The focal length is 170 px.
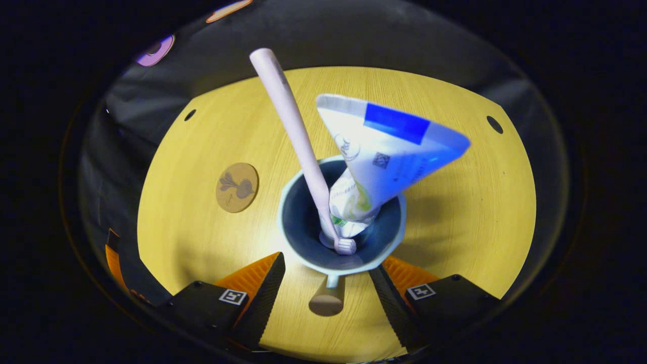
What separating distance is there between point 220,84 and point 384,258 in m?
0.639

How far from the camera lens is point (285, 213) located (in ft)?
0.333

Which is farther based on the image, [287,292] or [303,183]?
[287,292]

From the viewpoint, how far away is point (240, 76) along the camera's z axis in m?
0.327

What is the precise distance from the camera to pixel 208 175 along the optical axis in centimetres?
24.6

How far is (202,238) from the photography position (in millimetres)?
210

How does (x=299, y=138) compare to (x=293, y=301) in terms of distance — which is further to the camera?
(x=293, y=301)

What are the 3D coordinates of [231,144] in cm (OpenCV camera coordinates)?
(-17.5, -8.9, 25.9)

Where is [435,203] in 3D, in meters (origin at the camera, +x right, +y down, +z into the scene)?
(0.144, 0.026, 0.173)

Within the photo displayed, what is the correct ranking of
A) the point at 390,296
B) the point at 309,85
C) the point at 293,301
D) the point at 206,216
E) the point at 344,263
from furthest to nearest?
the point at 309,85, the point at 206,216, the point at 293,301, the point at 344,263, the point at 390,296

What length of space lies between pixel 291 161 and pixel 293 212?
13.2 centimetres

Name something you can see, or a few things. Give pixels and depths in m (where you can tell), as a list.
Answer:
- toothpaste (384, 151)
- coaster (237, 187): 0.224 m
- desktop (455, 212): 0.163 m
- toothbrush (293, 126): 0.081 m
- cup (303, 258): 0.089 m

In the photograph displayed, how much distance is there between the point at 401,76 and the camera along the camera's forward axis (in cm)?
25.9

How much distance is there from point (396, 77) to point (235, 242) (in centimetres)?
47.6

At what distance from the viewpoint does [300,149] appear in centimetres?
8.9

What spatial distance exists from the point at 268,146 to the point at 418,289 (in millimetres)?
268

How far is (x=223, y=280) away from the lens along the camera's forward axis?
3.04 inches

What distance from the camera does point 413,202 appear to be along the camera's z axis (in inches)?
7.06
